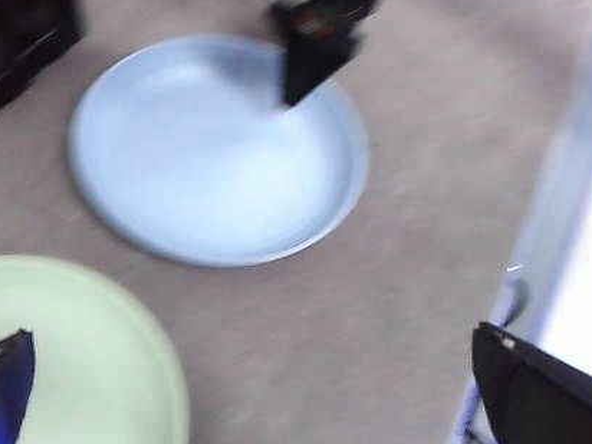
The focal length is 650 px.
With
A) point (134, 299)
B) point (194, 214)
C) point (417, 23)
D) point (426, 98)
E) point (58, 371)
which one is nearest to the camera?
point (58, 371)

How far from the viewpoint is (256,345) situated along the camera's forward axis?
0.402 metres

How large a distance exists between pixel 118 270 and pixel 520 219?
0.290 m

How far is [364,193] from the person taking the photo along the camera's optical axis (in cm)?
47.8

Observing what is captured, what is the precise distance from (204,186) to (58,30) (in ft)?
0.540

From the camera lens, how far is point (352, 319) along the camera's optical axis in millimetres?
424

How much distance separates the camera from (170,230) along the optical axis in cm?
42.9

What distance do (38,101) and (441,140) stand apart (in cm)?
30.8

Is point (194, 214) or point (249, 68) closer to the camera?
point (194, 214)

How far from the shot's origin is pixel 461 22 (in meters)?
0.593

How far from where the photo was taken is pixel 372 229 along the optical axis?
1.519ft

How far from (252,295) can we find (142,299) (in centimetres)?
6.9

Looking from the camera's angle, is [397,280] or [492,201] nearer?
[397,280]

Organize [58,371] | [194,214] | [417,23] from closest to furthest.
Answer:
1. [58,371]
2. [194,214]
3. [417,23]

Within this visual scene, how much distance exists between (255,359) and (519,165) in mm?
263

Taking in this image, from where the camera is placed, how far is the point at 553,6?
0.627 m

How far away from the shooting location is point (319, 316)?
42.0 centimetres

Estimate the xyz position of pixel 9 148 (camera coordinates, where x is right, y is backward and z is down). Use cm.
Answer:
(-20.0, -44.5, -5.1)

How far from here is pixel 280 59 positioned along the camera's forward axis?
46.3cm

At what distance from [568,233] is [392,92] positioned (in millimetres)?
173

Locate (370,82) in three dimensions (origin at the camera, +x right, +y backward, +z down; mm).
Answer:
(60, -538, -114)

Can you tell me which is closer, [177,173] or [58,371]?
[58,371]

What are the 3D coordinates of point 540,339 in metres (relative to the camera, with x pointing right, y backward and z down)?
(0.162, -0.448, 0.078)
